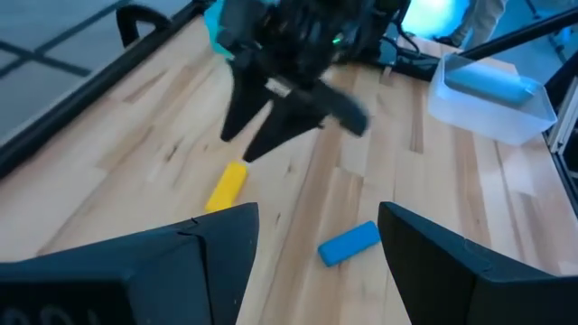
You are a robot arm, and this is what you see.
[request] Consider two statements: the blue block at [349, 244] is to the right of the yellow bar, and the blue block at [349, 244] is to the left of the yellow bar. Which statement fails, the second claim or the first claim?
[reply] the second claim
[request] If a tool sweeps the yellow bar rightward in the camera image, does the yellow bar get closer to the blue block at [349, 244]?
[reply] yes
